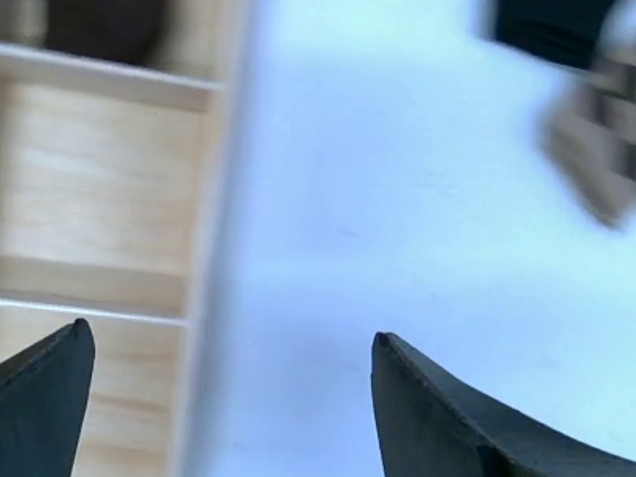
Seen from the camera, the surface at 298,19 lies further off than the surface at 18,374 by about 0.243 m.
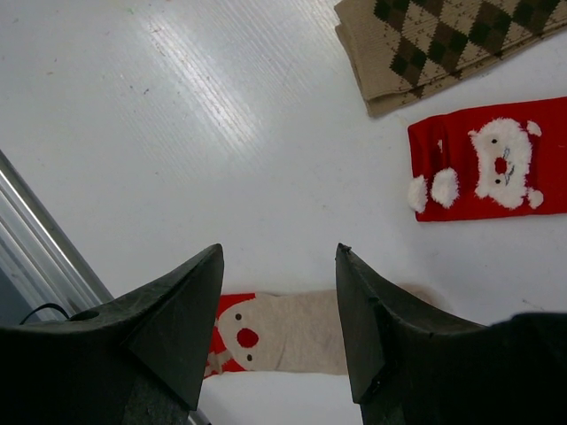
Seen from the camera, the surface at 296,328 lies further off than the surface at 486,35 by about 0.079 m.
